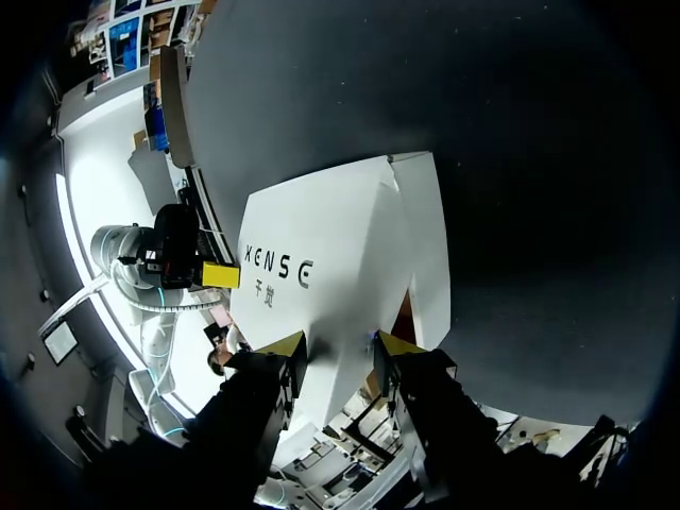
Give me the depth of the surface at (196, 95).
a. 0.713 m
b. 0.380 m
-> b
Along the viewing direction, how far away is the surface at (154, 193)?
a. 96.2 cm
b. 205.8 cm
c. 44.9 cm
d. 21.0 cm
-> b
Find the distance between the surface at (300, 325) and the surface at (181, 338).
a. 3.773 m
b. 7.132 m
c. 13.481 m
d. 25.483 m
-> a
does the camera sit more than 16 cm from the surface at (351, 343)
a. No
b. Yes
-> a
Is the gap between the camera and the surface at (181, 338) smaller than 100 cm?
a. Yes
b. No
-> b
